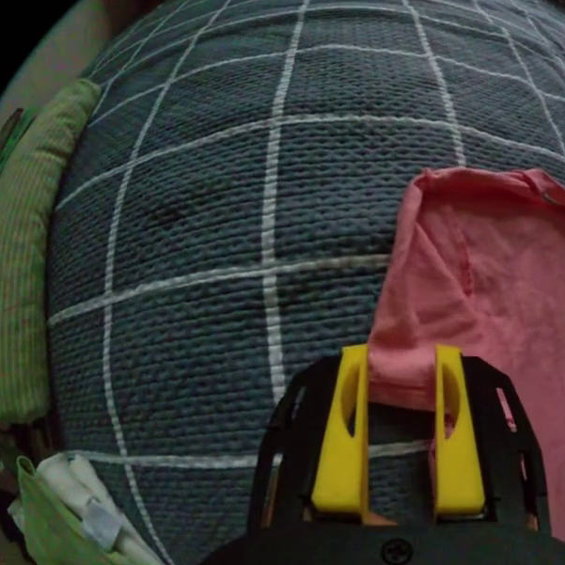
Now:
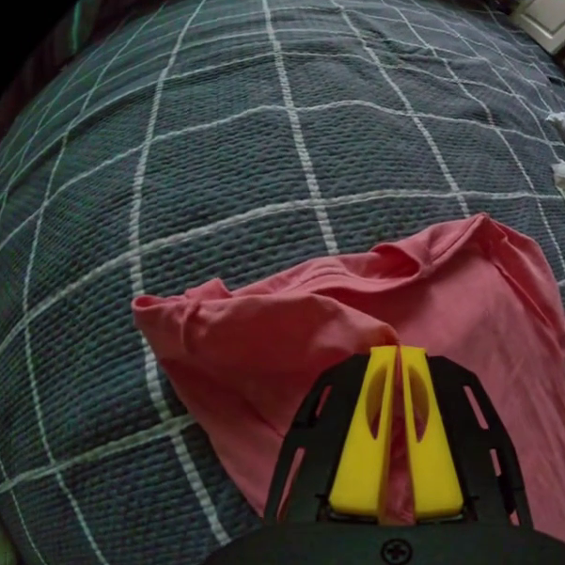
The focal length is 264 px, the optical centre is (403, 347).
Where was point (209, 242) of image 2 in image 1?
[510, 151]
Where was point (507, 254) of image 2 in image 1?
out of view
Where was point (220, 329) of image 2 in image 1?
[546, 206]
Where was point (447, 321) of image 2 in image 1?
out of view
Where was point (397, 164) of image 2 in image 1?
out of view
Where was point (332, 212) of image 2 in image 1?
out of view
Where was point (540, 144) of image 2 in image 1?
out of view
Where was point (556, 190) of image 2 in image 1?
out of view
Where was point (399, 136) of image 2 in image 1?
out of view
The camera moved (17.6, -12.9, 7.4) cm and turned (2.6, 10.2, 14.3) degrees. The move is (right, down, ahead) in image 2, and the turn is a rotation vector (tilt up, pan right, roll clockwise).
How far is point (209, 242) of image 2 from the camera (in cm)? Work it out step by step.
Same point in image 1: (510, 151)
Lens distortion: too large to triangulate
Depth by eye: about 16.9 cm
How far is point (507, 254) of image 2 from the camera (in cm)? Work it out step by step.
Same point in image 1: out of view, so can't triangulate
Depth by eye: about 27.0 cm
